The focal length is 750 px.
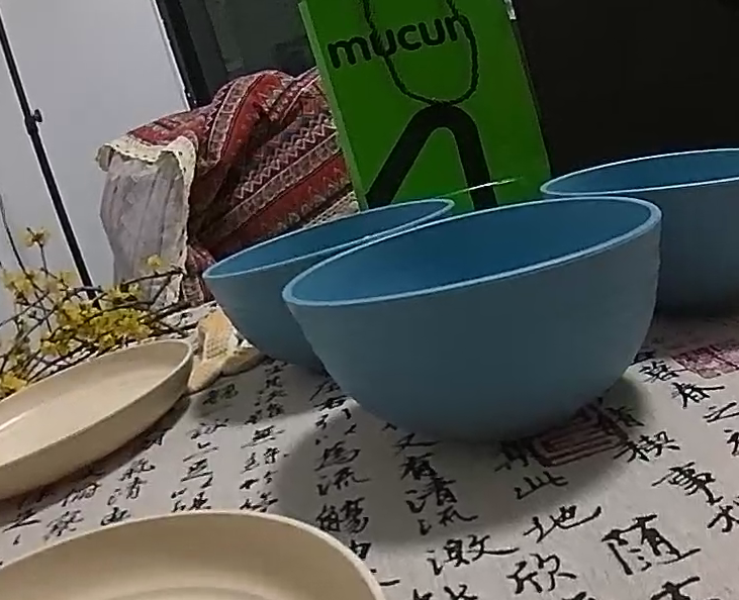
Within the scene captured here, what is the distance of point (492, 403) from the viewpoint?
250 millimetres

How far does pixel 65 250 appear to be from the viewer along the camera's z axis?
74.17 inches

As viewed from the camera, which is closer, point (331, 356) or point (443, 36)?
point (331, 356)

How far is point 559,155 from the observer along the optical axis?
26.33 inches

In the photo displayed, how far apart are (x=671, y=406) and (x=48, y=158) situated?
1.903 meters

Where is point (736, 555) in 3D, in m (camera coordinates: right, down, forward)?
(0.100, 0.064, 0.178)

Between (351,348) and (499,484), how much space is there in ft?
0.228

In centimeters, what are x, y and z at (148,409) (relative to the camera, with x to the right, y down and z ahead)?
(-12.0, 5.6, 39.4)

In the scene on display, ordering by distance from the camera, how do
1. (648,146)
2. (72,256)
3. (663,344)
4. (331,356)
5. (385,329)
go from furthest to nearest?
(72,256) → (648,146) → (663,344) → (331,356) → (385,329)

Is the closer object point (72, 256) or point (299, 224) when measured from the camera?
point (299, 224)

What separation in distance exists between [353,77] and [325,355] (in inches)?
16.98

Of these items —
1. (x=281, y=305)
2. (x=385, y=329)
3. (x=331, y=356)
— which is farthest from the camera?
(x=281, y=305)

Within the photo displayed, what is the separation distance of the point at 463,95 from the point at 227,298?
342 millimetres

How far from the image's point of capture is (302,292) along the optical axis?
31.3cm

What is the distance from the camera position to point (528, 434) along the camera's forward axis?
273mm

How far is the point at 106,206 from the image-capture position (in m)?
1.237

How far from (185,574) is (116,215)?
3.563 feet

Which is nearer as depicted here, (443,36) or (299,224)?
(443,36)

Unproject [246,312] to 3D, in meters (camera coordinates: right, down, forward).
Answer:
(-0.066, 0.006, 0.405)

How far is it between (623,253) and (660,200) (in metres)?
0.102

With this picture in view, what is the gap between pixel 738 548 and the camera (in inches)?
7.09

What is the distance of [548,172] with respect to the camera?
2.250ft

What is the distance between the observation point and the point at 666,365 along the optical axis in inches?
12.32
